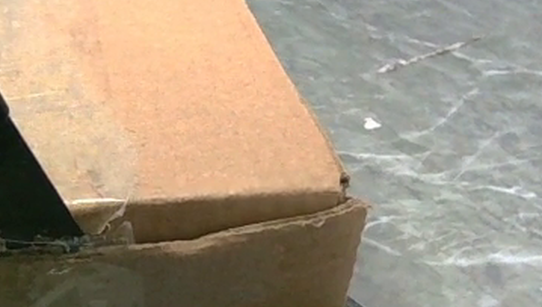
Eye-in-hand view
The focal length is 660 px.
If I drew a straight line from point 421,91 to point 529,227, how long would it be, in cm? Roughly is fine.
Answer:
approx 14 cm
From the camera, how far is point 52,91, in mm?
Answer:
I'd estimate 113 mm.
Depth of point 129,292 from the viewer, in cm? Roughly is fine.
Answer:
Point 129,292 sits about 10 cm away.
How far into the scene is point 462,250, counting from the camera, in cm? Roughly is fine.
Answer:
It's about 35 cm away.
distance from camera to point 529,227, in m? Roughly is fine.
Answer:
Roughly 0.37 m.
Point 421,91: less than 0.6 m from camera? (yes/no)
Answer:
Yes
